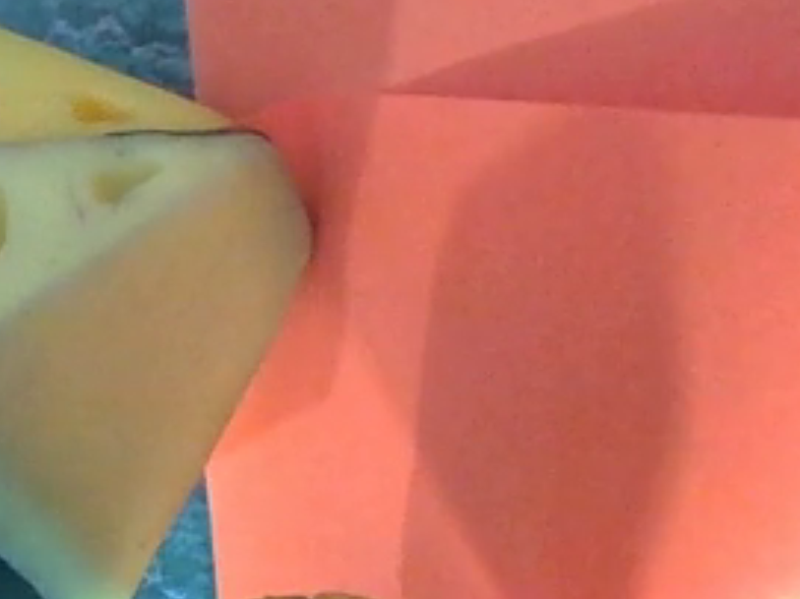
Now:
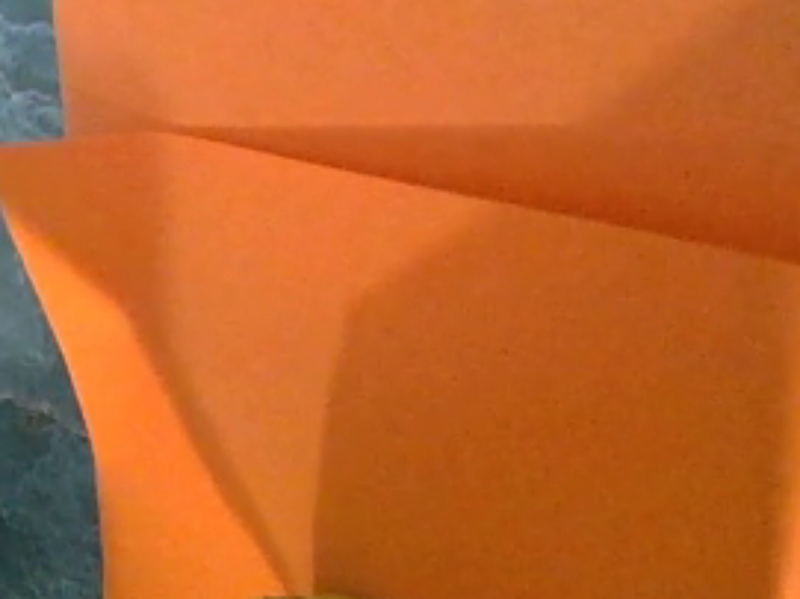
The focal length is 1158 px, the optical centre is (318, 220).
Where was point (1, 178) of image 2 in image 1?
hidden
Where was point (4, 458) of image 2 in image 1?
hidden
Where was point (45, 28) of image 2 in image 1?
out of view
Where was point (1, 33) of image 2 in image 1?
out of view
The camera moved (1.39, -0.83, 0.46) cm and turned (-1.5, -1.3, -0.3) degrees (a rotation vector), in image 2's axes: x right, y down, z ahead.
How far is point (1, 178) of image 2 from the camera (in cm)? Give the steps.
In image 1: hidden, so can't triangulate
Estimated depth ≈ 11.1 cm
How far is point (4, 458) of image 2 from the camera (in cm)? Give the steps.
In image 1: hidden, so can't triangulate
Estimated depth ≈ 13.3 cm
